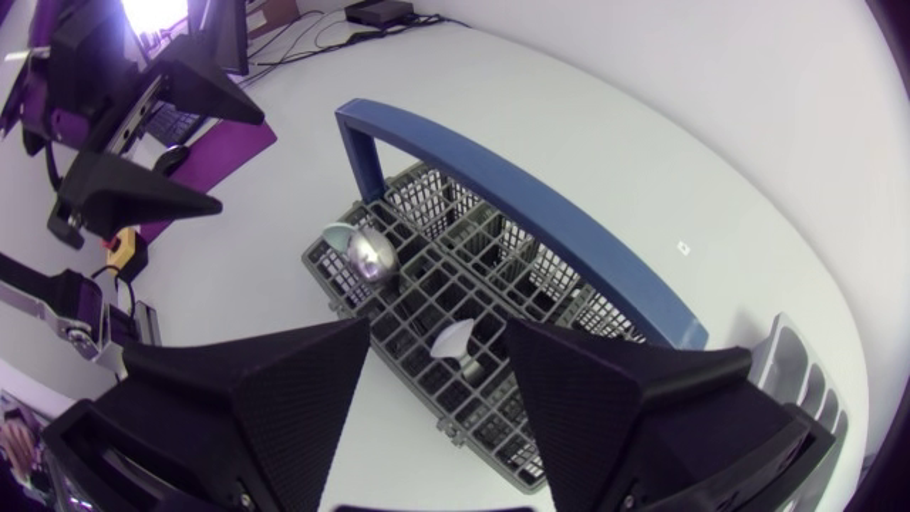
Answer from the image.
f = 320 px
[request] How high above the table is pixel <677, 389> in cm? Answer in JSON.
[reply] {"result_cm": 24.8}
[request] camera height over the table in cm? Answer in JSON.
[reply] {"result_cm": 29.9}
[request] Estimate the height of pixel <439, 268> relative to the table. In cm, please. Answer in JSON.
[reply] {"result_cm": 12.2}
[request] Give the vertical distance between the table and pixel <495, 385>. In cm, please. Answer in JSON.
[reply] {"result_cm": 11.5}
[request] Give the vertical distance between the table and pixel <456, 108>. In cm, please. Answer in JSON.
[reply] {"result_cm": 0.0}
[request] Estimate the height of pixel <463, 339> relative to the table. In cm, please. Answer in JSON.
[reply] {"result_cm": 12.5}
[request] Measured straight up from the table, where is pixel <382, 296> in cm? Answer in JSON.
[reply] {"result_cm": 11.8}
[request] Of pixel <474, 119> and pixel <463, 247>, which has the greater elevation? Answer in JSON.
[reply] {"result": "pixel <463, 247>"}
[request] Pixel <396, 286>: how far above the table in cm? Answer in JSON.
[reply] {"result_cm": 11.7}
